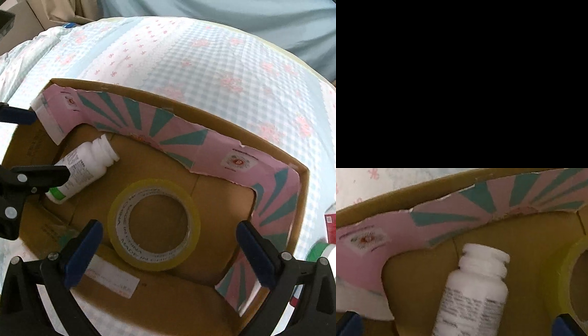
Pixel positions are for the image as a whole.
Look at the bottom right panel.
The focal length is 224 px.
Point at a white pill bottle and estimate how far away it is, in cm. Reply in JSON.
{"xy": [469, 316], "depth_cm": 15.3}
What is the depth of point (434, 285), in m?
0.198
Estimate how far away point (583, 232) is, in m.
0.208
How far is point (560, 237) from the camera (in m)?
0.207
